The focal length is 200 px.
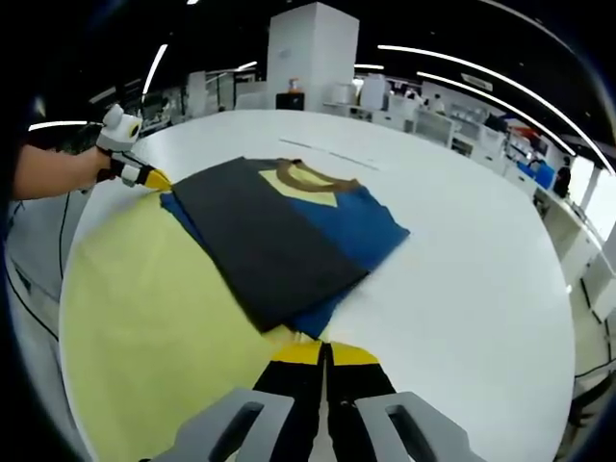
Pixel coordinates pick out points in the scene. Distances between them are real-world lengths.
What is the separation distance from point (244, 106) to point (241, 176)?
6.631 ft

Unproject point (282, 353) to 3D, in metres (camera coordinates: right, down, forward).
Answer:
(-0.017, 0.053, 0.089)

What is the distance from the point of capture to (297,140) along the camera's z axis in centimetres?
47.5

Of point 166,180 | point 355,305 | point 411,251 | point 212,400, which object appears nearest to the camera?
point 212,400

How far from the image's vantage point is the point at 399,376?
10.1 centimetres

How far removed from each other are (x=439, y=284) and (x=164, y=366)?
0.746 feet

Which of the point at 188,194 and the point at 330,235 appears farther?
the point at 188,194

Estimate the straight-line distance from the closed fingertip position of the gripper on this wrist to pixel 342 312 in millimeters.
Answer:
14

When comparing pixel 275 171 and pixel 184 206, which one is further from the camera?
pixel 275 171

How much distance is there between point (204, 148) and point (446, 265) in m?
0.589

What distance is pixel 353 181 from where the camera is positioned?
27.3cm

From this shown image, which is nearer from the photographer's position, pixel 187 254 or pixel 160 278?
pixel 160 278

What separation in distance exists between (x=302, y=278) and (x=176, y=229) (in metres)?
0.165

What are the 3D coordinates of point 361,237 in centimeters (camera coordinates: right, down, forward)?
(4.1, -0.8, 19.0)

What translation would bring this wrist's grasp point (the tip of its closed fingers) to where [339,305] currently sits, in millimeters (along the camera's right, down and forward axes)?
(4, -12, 14)

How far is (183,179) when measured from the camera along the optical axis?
27.3 centimetres

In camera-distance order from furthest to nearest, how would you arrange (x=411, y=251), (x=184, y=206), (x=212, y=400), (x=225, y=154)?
(x=225, y=154)
(x=184, y=206)
(x=411, y=251)
(x=212, y=400)

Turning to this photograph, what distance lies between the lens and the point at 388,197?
26.7cm

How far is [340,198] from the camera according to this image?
0.242 m

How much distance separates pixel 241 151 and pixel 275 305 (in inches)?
15.76

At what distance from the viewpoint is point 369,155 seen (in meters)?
0.407

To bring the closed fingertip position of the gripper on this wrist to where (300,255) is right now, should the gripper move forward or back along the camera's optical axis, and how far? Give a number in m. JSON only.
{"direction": "forward", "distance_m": 0.036}

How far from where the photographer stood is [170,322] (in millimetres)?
115

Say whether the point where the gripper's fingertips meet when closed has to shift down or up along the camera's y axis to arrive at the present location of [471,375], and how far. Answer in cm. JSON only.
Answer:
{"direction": "down", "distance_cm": 3.9}

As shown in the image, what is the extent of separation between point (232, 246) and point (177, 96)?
19.689 feet

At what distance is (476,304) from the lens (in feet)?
0.457

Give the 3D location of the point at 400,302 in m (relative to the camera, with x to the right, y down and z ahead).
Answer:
(0.064, 0.044, 0.145)
